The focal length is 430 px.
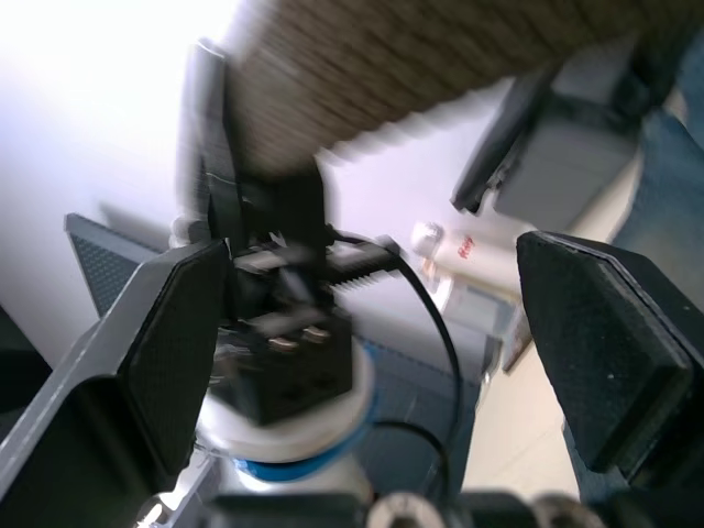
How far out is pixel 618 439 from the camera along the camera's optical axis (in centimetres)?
6.7

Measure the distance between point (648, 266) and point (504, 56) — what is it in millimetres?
61

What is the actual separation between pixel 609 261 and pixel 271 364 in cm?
9.0

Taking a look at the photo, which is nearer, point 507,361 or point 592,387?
point 592,387

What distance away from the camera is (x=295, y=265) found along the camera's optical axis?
13.7cm

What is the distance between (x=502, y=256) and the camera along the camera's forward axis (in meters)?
0.669

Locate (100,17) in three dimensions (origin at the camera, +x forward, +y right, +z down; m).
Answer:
(0.832, -0.491, -0.474)

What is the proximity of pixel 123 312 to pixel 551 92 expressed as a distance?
0.543 metres

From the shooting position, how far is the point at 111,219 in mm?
1089

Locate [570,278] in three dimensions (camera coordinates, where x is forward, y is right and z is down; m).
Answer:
(0.080, 0.041, 0.004)

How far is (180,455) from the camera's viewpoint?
75 mm

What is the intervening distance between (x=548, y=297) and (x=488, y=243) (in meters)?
0.627

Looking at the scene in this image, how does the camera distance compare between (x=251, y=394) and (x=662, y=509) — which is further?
(x=251, y=394)

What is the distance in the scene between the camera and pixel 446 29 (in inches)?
3.97

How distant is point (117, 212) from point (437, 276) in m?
0.821

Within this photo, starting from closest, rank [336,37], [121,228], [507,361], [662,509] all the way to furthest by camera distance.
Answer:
[662,509], [336,37], [507,361], [121,228]

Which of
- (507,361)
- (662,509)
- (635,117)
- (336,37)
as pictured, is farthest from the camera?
(507,361)

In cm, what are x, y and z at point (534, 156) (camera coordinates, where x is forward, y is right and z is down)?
(55.7, 23.7, -13.4)

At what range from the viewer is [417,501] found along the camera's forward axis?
6.2 centimetres

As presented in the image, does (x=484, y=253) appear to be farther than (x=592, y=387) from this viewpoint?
Yes

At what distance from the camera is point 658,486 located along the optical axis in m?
0.062

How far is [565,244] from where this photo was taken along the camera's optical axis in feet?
0.275

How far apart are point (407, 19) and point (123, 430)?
101 millimetres
